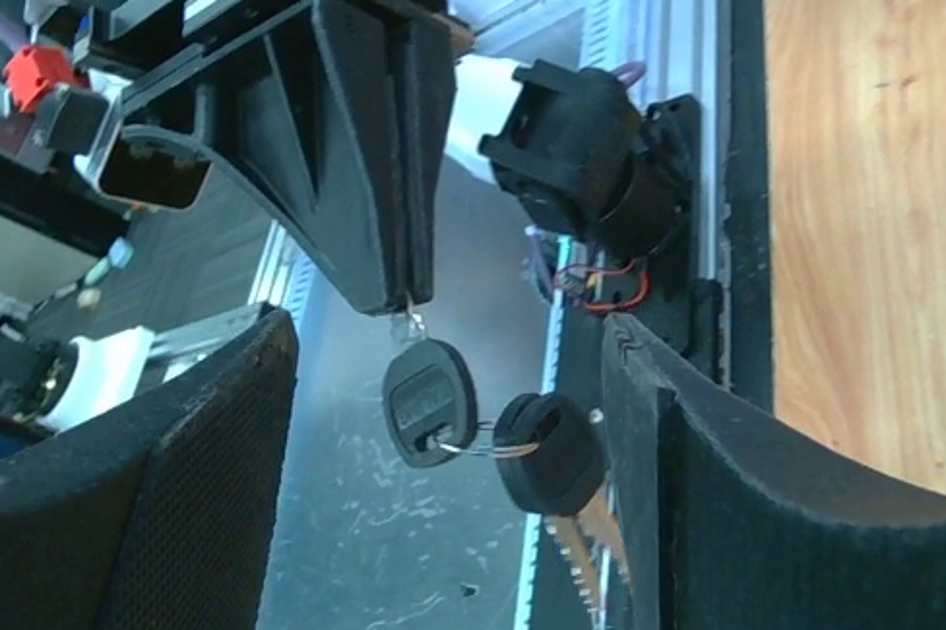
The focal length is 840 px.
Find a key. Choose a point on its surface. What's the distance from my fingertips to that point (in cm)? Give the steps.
Where the fingertips would meet: at (453, 330), depth: about 14.9 cm
Key: at (429, 394), depth: about 19.1 cm
Forward = object depth - fingertip depth = 19.1 - 14.9 = 4.2 cm
Right of the fingertips: about -0.7 cm
Down from the fingertips: about 2.0 cm
Straight-line distance = sqrt(forward^2 + right^2 + down^2) = sqrt(4.2^2 + (-0.7)^2 + 2.0^2) = 4.7 cm
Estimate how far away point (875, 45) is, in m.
0.515
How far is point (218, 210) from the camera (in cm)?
341.7
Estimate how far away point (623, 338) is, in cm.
12.7
